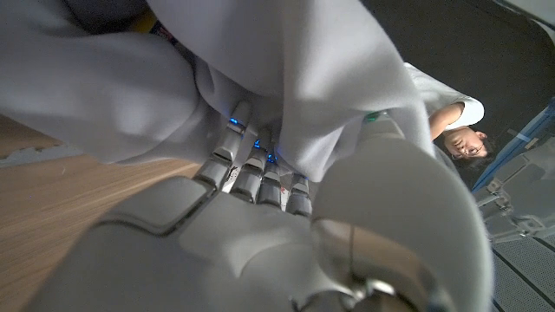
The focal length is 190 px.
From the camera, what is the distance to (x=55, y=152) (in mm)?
215

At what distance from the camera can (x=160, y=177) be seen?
15.69 inches

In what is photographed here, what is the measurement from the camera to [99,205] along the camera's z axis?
0.305m

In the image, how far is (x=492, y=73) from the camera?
1.133 metres

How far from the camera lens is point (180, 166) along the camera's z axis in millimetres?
439

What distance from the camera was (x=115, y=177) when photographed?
303 millimetres

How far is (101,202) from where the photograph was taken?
1.001 feet
